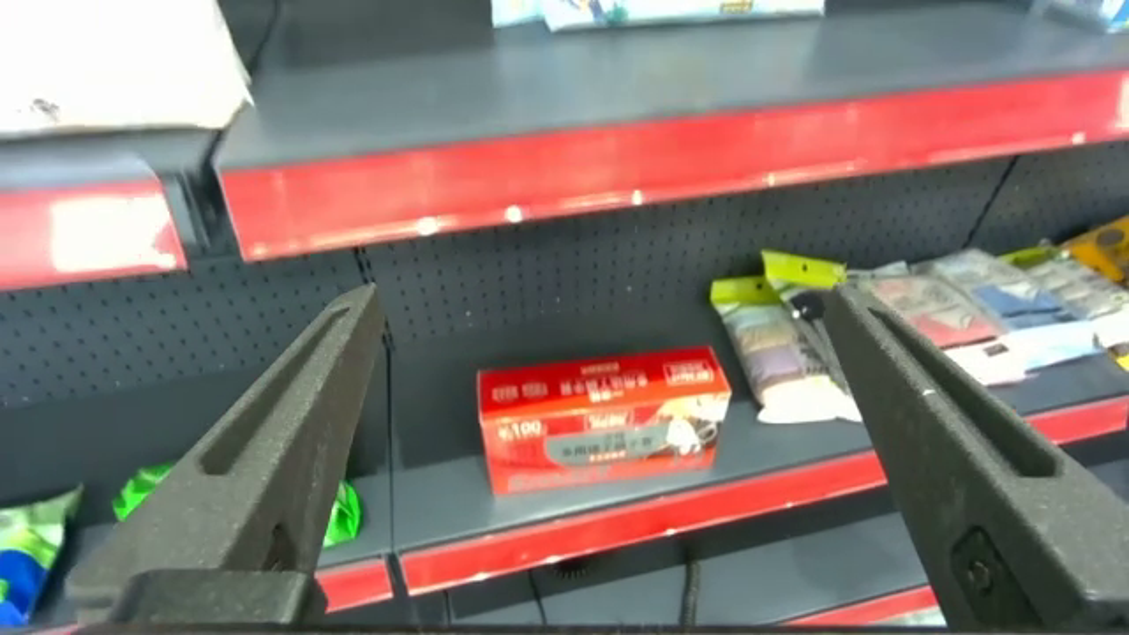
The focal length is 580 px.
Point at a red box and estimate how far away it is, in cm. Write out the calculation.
Position in the image: (605, 420)
Endpoints: (482, 434), (727, 405)
Apparent span = sqrt((727 - 482)**2 + (434 - 405)**2) = 247 px
Actual span ~ 23.5 cm
Depth = focal length * actual span / apparent span = 580 * 23.5 / 247 = 55.2 cm
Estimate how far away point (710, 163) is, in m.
0.318
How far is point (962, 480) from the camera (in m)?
0.082
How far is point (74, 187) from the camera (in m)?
0.270
